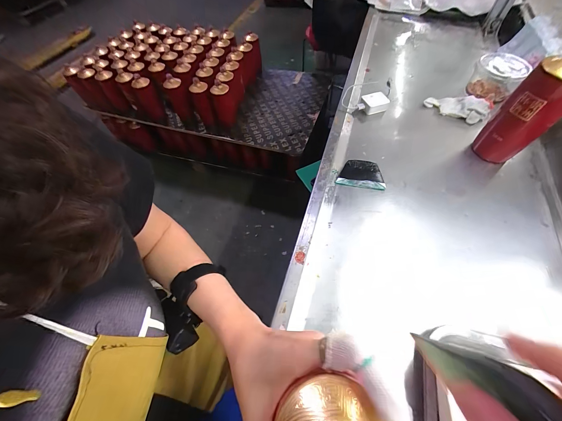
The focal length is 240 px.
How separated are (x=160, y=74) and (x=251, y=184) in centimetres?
63.7

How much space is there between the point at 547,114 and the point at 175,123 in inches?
47.69

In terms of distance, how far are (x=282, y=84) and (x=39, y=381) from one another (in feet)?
4.362

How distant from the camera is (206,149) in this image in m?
1.197

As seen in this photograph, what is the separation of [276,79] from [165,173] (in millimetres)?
817

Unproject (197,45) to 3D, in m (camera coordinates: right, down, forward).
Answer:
(-0.400, -0.787, 1.140)

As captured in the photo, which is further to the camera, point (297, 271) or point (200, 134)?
point (200, 134)

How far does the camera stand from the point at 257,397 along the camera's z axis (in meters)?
0.190

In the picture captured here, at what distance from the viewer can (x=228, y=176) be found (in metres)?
1.308

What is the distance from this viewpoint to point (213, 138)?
110.1 centimetres

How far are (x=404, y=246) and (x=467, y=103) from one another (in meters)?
0.427

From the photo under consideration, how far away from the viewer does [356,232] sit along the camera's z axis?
0.413 metres

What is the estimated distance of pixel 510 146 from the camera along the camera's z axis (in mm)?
467

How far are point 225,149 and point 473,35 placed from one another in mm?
1047

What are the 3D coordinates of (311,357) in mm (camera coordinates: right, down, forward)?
(23, 110, 179)

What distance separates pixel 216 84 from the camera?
37.33 inches

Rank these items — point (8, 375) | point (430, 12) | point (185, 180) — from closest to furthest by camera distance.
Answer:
point (8, 375), point (430, 12), point (185, 180)

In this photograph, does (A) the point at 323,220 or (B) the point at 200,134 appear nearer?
(A) the point at 323,220

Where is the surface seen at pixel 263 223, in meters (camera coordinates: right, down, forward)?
(-0.087, 0.066, 1.186)

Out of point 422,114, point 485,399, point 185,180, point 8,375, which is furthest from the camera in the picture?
point 185,180

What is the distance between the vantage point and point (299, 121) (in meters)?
1.105

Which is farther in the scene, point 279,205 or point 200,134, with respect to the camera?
point 279,205

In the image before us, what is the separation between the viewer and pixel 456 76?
2.623 ft
